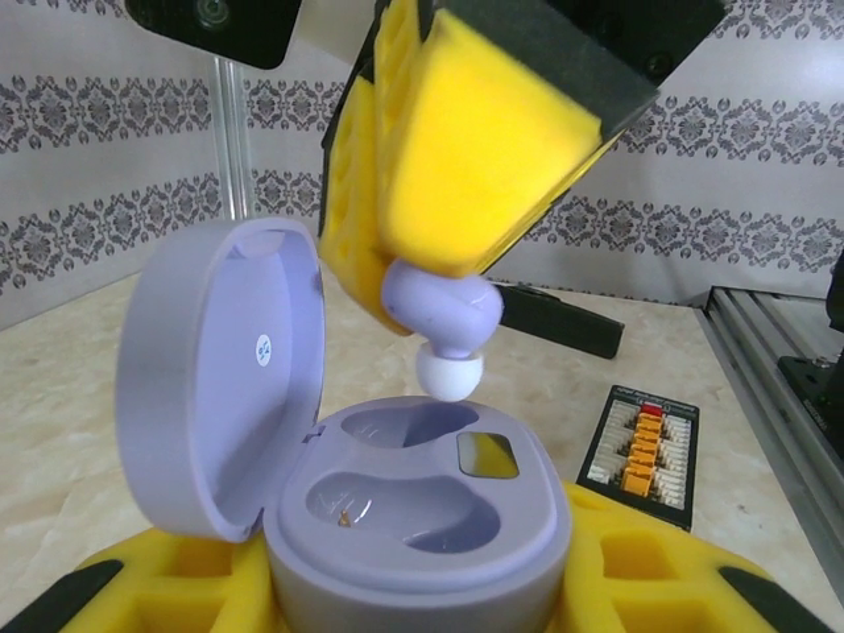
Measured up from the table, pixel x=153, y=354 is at 22.3 cm.
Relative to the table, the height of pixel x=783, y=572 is 0.0 cm.
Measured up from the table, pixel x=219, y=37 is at 25.7 cm.
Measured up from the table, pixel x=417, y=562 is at 20.1 cm.
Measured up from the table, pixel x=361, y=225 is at 22.3 cm.
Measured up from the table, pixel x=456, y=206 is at 23.1 cm.
